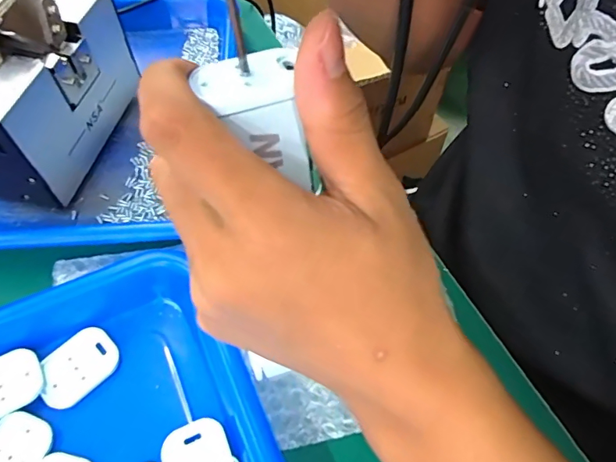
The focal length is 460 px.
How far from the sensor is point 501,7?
25.4 centimetres

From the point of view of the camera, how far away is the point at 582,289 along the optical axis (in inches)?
8.64

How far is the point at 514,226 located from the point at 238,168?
187 millimetres

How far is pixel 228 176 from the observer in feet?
0.412

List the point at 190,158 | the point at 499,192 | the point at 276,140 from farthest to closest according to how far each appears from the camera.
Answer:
1. the point at 499,192
2. the point at 276,140
3. the point at 190,158

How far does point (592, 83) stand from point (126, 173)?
258 mm

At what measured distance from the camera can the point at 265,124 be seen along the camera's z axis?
5.62 inches

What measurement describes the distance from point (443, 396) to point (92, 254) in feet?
0.697

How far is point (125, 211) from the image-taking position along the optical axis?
28.3 centimetres

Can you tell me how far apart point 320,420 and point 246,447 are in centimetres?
3.8

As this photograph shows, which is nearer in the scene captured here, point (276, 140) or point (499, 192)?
point (276, 140)

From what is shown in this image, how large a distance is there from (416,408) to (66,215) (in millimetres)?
236

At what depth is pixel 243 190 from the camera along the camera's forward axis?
0.414ft

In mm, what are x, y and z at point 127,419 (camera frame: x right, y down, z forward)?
(-87, 90, 219)

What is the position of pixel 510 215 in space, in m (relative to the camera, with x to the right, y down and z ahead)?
(0.111, -0.009, 0.261)

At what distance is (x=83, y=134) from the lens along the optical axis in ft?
0.935

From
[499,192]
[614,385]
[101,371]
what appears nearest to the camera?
[614,385]

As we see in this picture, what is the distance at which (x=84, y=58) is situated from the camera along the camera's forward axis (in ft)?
0.884

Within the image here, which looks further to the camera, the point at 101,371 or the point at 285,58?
the point at 101,371

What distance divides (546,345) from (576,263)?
0.047m

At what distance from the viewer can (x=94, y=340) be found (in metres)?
0.239

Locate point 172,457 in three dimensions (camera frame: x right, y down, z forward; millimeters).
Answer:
(-62, 103, 208)
